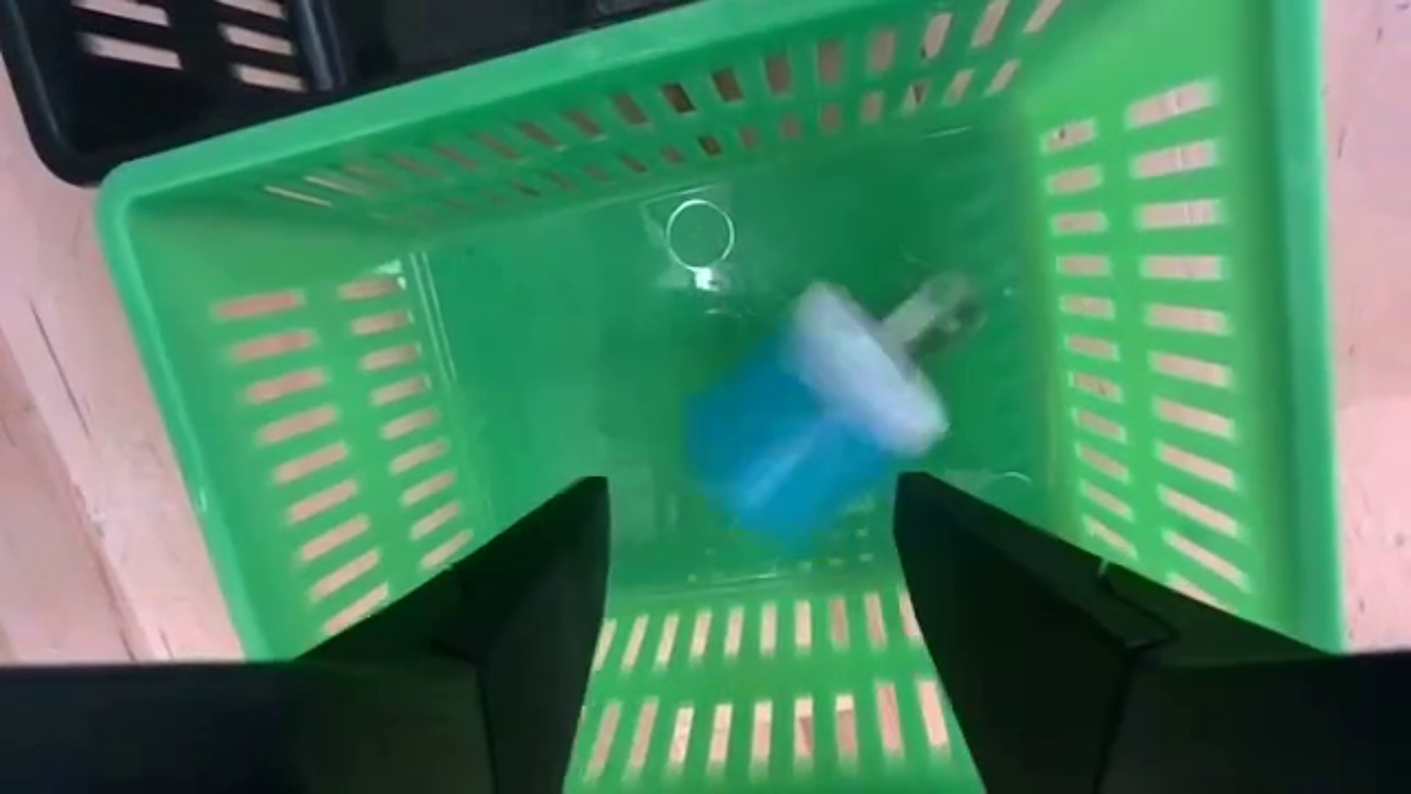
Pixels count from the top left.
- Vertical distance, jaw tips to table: 42 millimetres
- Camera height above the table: 146 millimetres
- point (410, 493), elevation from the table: 19 millimetres
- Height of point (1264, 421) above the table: 52 millimetres
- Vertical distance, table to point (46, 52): 52 millimetres
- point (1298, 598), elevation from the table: 55 millimetres
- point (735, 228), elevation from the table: 0 millimetres
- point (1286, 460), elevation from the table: 55 millimetres
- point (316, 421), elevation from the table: 36 millimetres
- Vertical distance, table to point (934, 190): 0 millimetres
